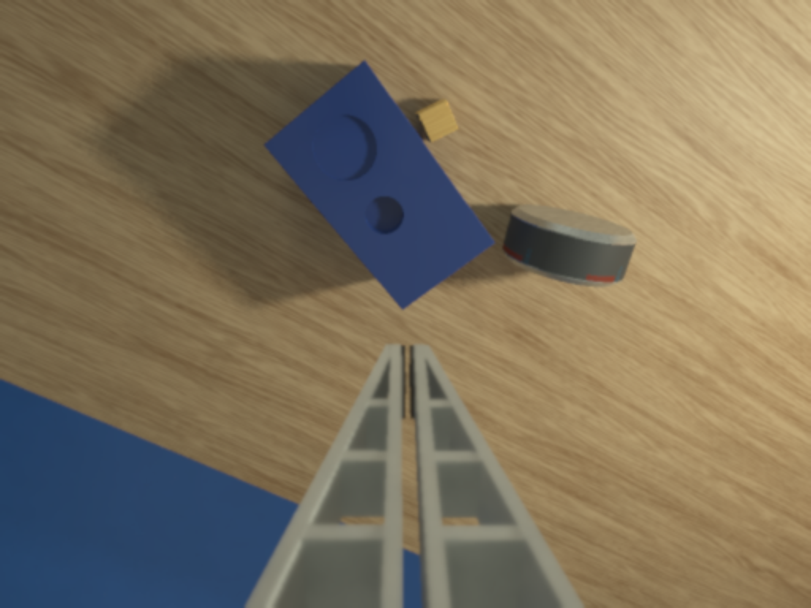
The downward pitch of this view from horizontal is 68°.
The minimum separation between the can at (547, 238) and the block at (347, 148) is 17 mm.
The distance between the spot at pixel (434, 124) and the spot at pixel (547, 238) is 107 mm.
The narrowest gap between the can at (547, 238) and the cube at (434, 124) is 67 mm.
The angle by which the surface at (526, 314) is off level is 0°.
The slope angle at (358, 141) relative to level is 0°.
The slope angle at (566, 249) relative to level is 23°.
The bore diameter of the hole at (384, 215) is 23 mm.
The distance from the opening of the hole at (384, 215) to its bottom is 9 mm.
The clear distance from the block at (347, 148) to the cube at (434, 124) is 6 mm.
